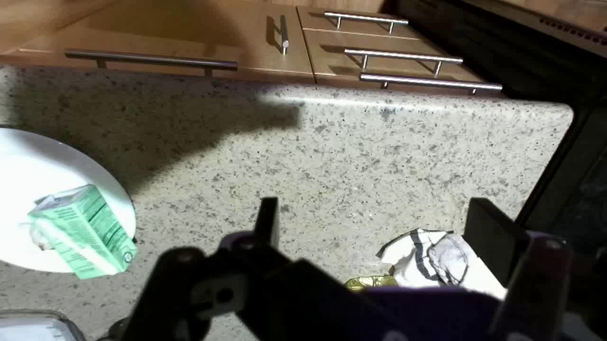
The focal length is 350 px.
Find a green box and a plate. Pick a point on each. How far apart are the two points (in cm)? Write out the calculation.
Green box: at (86, 237), depth ≈ 40.1 cm
Plate: at (33, 166), depth ≈ 39.8 cm
Difference across the image ≈ 10.1 cm
Depth difference = 40.1 - 39.8 = 0.3 cm
Total distance = √(difference across the image² + depth difference²) = √(10.1² + 0.3²) = 10.1 cm
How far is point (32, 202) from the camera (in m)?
0.428
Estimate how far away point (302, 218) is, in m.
0.491
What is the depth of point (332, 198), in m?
0.475
